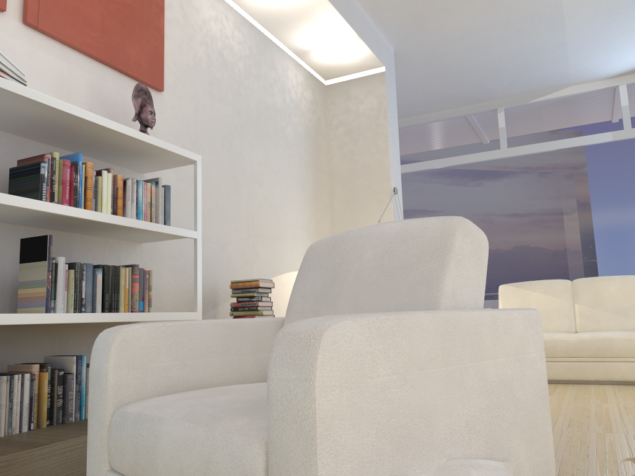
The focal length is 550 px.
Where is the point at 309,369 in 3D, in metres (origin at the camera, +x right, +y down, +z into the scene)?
(-0.01, 0.21, 0.88)

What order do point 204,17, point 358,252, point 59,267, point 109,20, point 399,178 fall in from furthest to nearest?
point 399,178, point 204,17, point 109,20, point 59,267, point 358,252

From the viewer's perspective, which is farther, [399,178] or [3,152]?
[399,178]

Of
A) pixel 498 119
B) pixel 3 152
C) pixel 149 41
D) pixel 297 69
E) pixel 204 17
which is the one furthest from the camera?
pixel 498 119

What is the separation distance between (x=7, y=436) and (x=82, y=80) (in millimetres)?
1937

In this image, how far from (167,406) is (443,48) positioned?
19.4 feet

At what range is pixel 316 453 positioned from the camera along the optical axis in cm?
85

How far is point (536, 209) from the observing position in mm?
13504

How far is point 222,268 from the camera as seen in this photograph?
4140mm

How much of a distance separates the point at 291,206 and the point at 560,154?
428 centimetres

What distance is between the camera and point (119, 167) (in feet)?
10.8

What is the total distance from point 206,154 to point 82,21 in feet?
4.13

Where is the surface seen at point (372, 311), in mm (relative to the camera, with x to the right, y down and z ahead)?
(153, 205, 1531)

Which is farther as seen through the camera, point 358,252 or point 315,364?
point 358,252

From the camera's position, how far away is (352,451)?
0.90m

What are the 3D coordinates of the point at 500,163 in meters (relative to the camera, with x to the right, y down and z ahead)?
(4.63, -1.89, 13.94)

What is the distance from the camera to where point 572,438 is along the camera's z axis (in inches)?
97.2

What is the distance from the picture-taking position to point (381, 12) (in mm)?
5505

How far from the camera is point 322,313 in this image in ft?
5.49

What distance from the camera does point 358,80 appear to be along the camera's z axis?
19.8 ft

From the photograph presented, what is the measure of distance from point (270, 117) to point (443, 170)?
8765mm

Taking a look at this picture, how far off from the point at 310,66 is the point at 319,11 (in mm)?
1047

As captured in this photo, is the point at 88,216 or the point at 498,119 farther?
the point at 498,119
